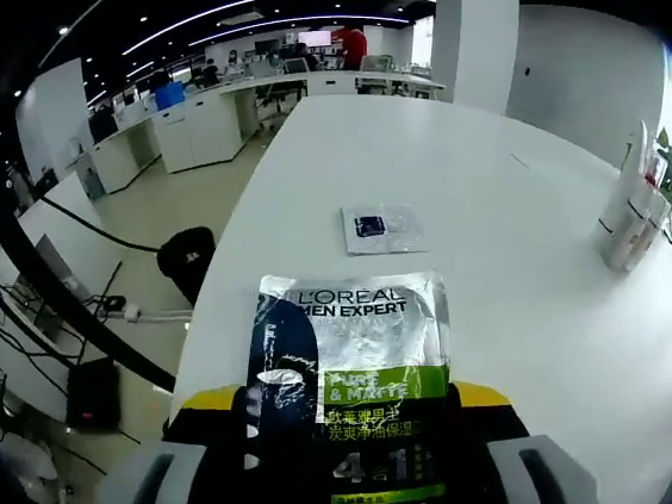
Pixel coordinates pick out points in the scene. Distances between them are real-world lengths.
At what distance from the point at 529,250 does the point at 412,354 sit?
16.3cm

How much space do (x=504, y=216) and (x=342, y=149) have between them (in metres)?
0.225

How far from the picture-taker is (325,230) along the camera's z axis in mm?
200

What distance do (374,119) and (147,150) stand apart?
3.215 meters

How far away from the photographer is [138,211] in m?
1.711

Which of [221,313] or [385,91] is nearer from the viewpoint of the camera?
[221,313]

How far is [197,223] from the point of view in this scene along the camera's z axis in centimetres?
146.9

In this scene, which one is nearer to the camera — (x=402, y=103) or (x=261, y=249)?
(x=261, y=249)

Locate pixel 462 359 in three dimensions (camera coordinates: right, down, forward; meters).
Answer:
(0.071, 0.058, 0.118)

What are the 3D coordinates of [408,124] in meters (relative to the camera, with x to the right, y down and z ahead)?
(0.141, -0.259, 0.445)

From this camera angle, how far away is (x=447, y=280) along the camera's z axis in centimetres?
15.9

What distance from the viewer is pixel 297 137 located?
1.261ft

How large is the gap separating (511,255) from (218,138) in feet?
8.051

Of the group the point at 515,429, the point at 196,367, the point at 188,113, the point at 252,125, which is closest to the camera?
the point at 515,429

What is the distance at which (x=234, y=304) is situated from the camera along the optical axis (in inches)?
5.92

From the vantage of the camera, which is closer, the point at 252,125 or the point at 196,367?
the point at 196,367

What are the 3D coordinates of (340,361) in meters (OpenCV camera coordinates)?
(0.002, 0.051, 0.109)

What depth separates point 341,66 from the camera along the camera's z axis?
10.238ft

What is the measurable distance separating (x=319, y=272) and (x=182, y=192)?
2.175 metres

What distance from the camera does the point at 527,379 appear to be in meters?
0.102

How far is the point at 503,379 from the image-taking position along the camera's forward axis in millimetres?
105

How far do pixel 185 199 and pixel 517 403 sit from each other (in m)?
2.148

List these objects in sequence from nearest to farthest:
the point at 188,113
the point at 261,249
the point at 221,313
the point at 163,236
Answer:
the point at 221,313 → the point at 261,249 → the point at 163,236 → the point at 188,113
